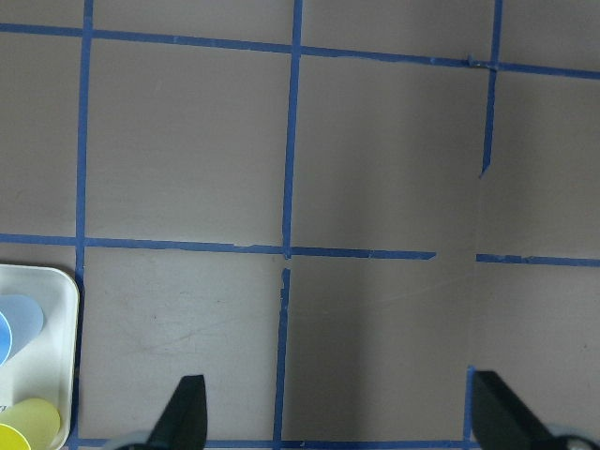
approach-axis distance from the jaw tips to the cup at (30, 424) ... 0.27 m
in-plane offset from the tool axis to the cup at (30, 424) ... left 0.30 m; down 0.18 m
